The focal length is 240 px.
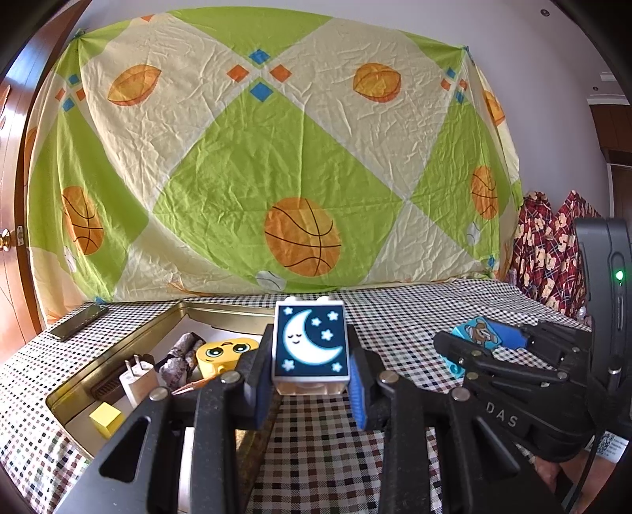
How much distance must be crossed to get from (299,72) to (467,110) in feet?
1.627

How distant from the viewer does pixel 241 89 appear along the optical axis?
371mm

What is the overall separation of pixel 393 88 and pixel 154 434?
665mm

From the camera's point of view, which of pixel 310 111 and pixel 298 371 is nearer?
pixel 298 371

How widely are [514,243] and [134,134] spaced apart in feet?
3.764

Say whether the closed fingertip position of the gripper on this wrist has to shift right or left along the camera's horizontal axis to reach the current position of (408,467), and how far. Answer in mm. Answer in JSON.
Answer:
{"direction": "right", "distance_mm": 24}

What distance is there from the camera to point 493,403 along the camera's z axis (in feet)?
0.238

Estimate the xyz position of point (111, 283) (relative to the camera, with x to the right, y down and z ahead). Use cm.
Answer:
(-43.4, 2.8, 39.8)

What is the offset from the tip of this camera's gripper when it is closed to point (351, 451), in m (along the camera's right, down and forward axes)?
(0.036, 0.116, 0.026)

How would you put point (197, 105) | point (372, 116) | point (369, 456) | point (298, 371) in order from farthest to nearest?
point (372, 116) → point (197, 105) → point (369, 456) → point (298, 371)

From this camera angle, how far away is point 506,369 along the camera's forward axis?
91 millimetres

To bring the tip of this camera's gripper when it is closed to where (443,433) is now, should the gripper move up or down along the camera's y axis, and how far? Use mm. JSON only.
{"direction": "down", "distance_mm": 18}

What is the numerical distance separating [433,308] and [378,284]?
5.73 inches

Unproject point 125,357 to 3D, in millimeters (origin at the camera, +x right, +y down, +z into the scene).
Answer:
(-224, 106, 217)

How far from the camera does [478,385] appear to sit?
8.5cm

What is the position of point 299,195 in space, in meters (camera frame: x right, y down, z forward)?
(-0.019, -0.144, 0.449)

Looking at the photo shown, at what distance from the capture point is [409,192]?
1.631 feet

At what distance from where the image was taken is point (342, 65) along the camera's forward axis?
1.300 ft

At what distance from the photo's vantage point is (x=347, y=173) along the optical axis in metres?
0.459

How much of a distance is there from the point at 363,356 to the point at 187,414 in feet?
0.223

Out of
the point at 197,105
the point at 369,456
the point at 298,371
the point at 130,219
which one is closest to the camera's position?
the point at 298,371

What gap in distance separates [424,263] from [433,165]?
24.7cm

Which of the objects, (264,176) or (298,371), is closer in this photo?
(298,371)

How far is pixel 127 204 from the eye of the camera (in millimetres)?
389

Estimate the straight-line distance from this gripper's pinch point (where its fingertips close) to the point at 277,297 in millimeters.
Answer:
387

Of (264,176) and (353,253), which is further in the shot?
(353,253)

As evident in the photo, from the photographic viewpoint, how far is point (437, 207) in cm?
52.0
